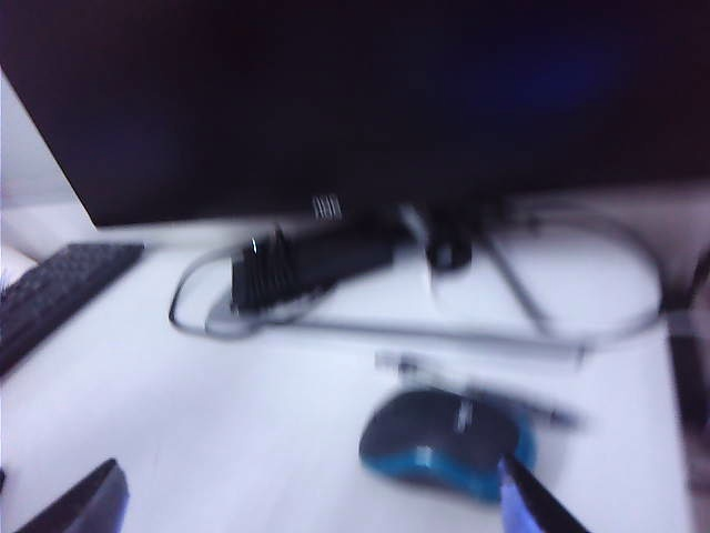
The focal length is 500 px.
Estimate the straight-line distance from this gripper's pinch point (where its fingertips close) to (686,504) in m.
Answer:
0.229

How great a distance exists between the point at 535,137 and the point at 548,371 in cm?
14.5

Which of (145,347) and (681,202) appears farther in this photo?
(145,347)

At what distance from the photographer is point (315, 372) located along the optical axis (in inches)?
14.76

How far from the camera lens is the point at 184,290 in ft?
1.750

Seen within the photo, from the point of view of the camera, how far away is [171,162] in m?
0.396

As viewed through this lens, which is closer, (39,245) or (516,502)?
(516,502)

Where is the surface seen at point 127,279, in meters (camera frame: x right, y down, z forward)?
(-0.272, 0.017, 0.588)

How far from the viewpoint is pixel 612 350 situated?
0.321 metres

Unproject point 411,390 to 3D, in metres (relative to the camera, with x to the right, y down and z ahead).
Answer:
(0.030, 0.077, 0.310)

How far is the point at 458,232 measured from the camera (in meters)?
0.448

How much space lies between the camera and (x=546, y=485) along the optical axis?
0.262 metres

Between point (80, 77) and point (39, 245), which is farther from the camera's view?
point (39, 245)

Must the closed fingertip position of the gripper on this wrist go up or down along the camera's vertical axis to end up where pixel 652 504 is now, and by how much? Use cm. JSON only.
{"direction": "down", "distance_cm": 7.7}

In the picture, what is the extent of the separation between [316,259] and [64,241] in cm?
45.1

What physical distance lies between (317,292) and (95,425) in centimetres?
20.3

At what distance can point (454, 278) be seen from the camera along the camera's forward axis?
0.421 metres

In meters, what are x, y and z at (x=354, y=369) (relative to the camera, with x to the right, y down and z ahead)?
(-0.005, 0.076, 0.366)

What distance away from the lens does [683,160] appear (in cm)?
28.2

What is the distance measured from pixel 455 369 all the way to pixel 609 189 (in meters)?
0.148

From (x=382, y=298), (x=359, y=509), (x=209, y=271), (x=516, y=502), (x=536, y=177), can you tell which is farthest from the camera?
(x=209, y=271)

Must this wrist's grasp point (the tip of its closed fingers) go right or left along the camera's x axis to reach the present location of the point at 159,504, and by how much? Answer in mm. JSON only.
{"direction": "left", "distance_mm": 116}

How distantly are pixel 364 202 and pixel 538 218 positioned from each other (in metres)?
0.174

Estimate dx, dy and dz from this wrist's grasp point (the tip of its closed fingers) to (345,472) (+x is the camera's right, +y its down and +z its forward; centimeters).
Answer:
(0.0, 8.5, 20.3)

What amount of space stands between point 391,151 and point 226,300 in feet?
0.772

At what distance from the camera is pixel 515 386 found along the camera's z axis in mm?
316

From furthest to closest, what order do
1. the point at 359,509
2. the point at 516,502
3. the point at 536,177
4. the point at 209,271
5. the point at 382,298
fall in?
the point at 209,271
the point at 382,298
the point at 536,177
the point at 359,509
the point at 516,502
